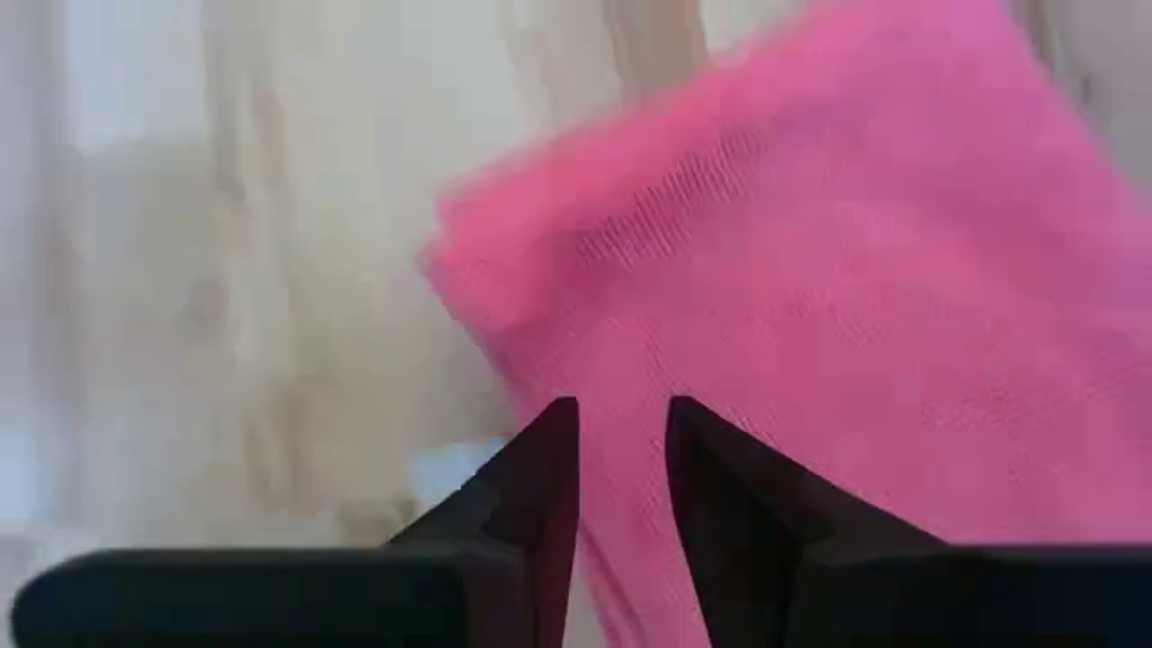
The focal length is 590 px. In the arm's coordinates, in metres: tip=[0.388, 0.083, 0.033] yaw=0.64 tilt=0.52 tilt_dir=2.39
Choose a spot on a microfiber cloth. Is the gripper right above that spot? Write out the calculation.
Microfiber cloth: at (830, 245)
Spot straight below the gripper: (629, 424)
Gap right in the image ≈ 0.044 m
Gap up in the image ≈ 0.039 m
Image right, in the arm's axes = (cos(yaw), sin(yaw)) = (cos(0.64), sin(0.64)) = (0.802, 0.597)
Image up, in the arm's axes = (-sin(yaw), cos(yaw)) = (-0.597, 0.802)
Move = gap right × image right + gap up × image up = 0.044 × (0.802, 0.597) + 0.039 × (-0.597, 0.802) = (0.012, 0.058) m
Target = tip + move = (0.388, 0.083) + (0.012, 0.058) = (0.400, 0.141) m
Distance to move = √(0.012² + 0.058²) = 0.059 m
Lined up (within 0.02 m)? 0.059 ≥ 0.02, so no
